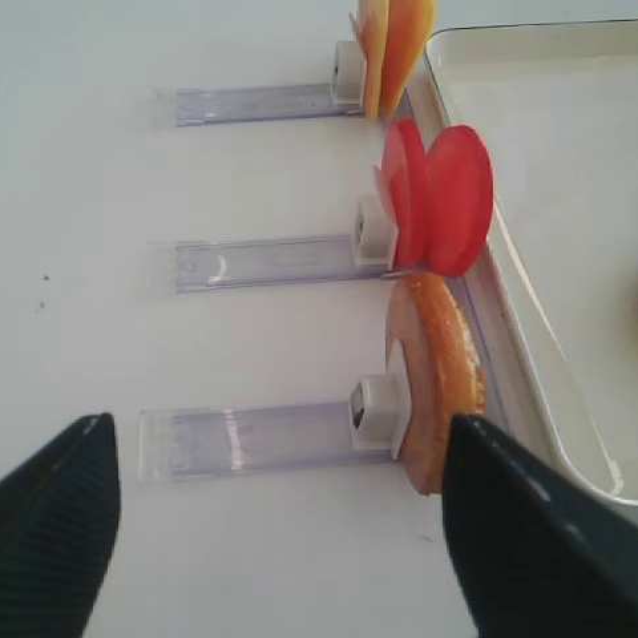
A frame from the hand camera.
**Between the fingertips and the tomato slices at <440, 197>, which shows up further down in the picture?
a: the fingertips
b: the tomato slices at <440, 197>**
a

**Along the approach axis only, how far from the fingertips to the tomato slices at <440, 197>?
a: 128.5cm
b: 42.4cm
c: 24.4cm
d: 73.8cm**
c

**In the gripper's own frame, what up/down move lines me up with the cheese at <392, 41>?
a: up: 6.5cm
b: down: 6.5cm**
a

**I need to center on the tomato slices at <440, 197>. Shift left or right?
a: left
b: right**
b

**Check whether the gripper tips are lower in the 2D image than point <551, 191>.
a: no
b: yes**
b

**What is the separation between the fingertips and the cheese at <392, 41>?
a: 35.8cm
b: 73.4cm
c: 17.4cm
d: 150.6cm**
a

